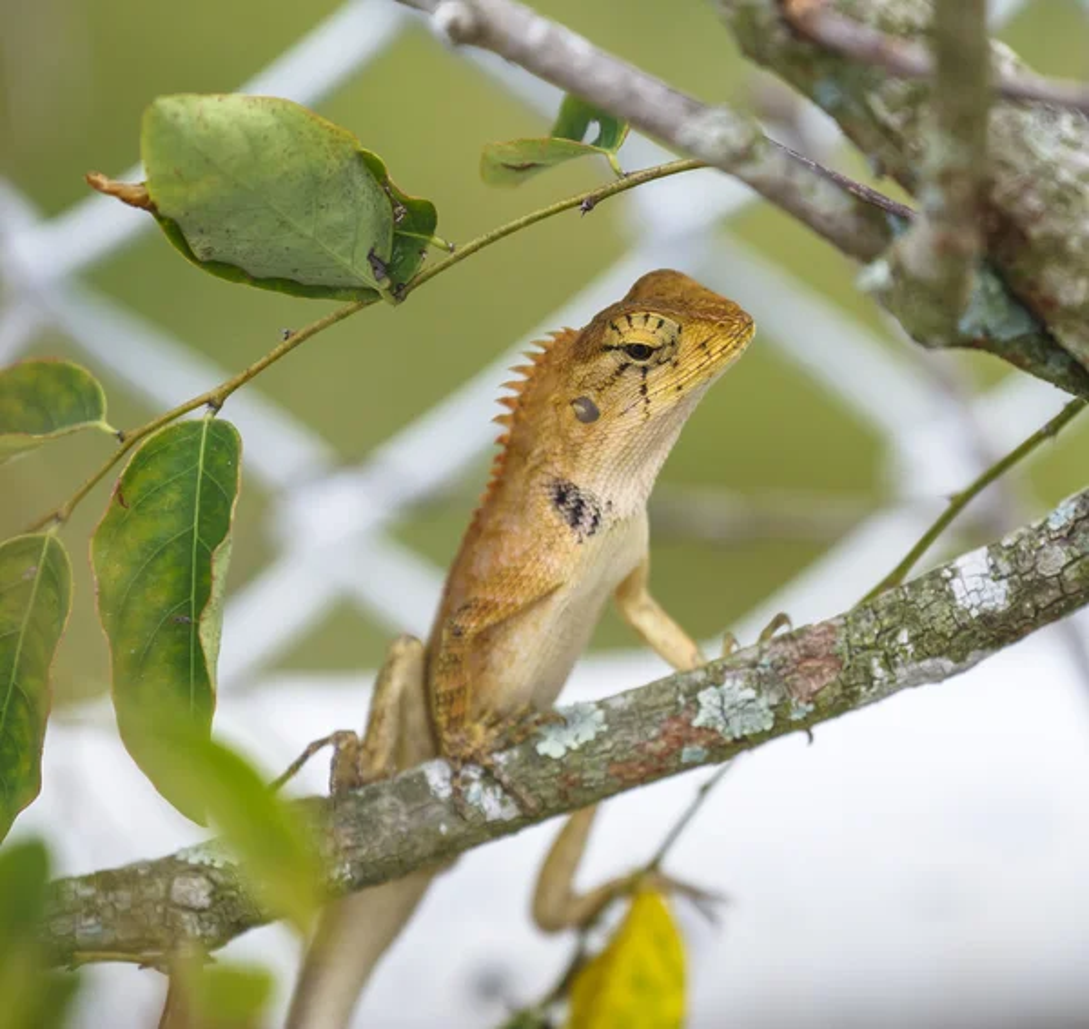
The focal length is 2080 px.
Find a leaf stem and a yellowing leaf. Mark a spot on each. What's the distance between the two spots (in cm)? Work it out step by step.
Leaf stem: pixel (343, 313), depth ≈ 24.1 cm
Yellowing leaf: pixel (167, 588), depth ≈ 24.6 cm
Offset in the image plane ≈ 3.9 cm
Depth offset = 24.6 - 24.1 = 0.5 cm
Distance = √(offset in the image plane² + depth offset²) = √(3.9² + 0.5²) = 3.9 cm
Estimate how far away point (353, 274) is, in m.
0.24
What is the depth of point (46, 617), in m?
0.25
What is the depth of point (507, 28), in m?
0.21
